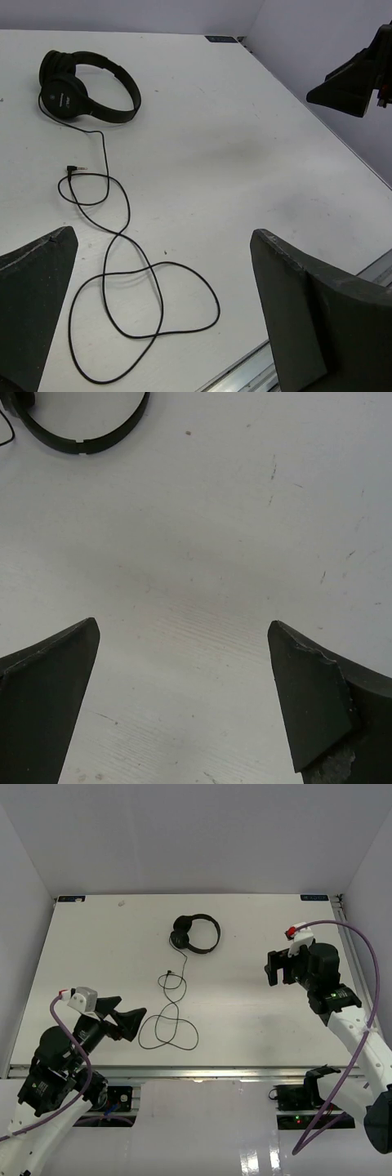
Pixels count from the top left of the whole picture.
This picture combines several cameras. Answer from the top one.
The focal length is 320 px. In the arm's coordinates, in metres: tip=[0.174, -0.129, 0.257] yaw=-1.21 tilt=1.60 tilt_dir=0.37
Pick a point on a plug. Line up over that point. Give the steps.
Plug: at (72, 169)
Spot straight below the gripper: (93, 363)
Error right in the picture ~ -0.073 m
Error up in the picture ~ 0.246 m
Picture right, in the arm's axes = (cos(yaw), sin(yaw)) = (cos(-1.21), sin(-1.21)) = (0.353, -0.936)
Picture up, in the arm's axes = (-sin(yaw), cos(yaw)) = (0.936, 0.353)
Move = error right * picture right + error up * picture up = -0.073 * (0.353, -0.936) + 0.246 * (0.936, 0.353) = (0.204, 0.155) m
Goal = tip + move = (0.174, -0.129) + (0.204, 0.155) = (0.378, 0.026) m
Length of the move = sqrt(0.204**2 + 0.155**2) = 0.256 m
Already lined up (within 0.02 m)? 0.256 >= 0.02, so no
